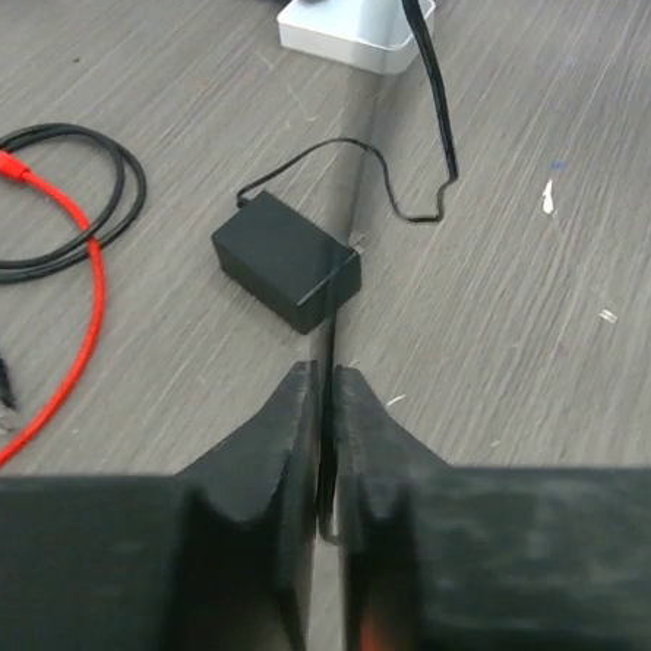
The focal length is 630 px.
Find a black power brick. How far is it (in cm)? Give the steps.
Position in the image: (287, 259)
Opposite edges: (257, 298), (315, 224)
Size in the image = √((315 − 257)² + (298 − 224)²) = 94 px
Actual size ≈ 5.0 cm
Depth = focal length × actual size ÷ size in the image = 630 × 5.0 ÷ 94 = 33.5 cm
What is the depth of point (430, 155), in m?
0.411
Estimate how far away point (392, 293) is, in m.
0.349
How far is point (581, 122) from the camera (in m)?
0.424
